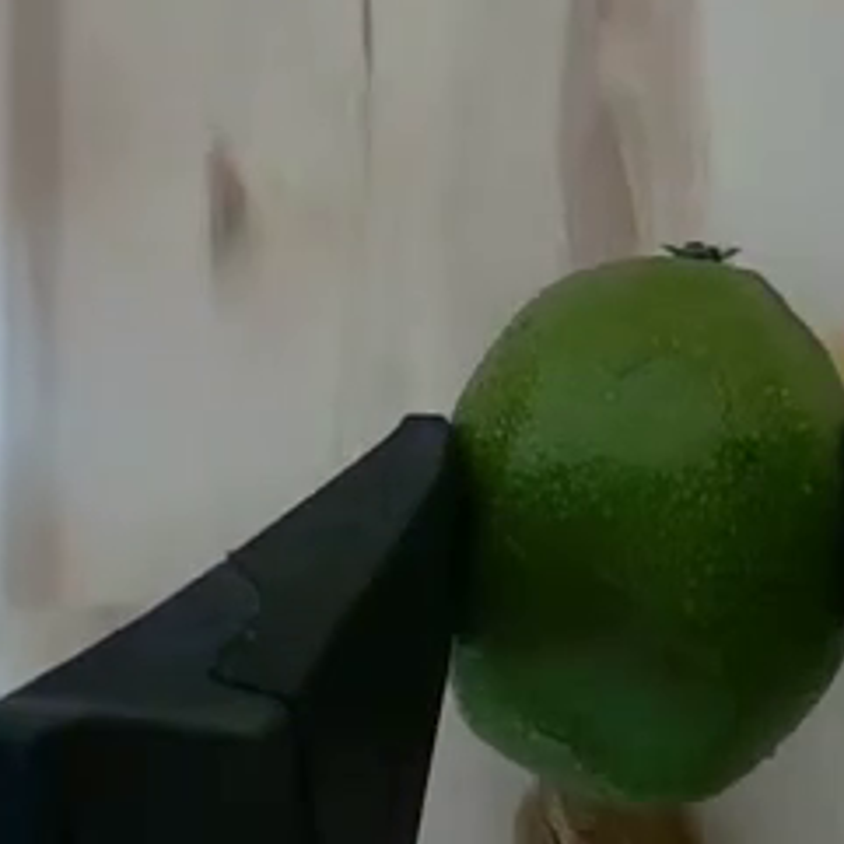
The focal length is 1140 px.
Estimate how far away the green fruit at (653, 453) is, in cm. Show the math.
Physical size ≈ 5.0 cm
Edges: (653, 260), (653, 800)
Size in pixels = 800 − 260 = 540 px
Depth = focal length × physical size / size in pixels = 1140 × 5.0 / 540 = 10.6 cm
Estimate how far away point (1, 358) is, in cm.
20.8
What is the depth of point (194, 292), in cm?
19.7
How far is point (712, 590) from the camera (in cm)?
9.6
